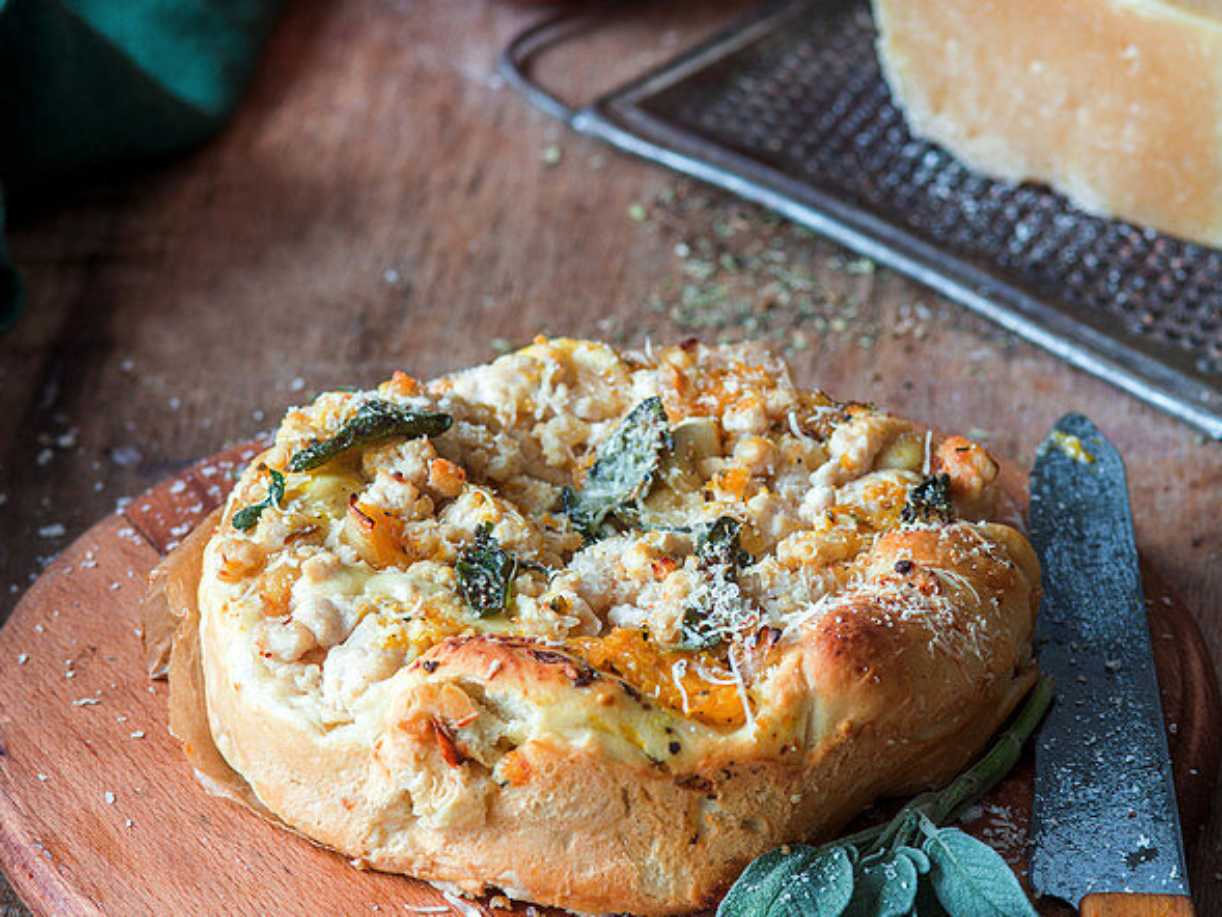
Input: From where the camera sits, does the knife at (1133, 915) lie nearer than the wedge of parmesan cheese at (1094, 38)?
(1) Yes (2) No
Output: 1
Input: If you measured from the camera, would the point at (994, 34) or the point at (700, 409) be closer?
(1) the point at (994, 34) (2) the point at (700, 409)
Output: 2
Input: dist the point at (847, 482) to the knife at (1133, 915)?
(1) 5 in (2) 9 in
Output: 1
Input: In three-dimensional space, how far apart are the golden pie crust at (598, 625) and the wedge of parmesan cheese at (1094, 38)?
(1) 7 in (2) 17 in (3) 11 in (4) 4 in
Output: 3
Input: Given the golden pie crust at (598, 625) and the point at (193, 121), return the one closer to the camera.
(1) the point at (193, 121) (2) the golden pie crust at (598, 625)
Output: 2
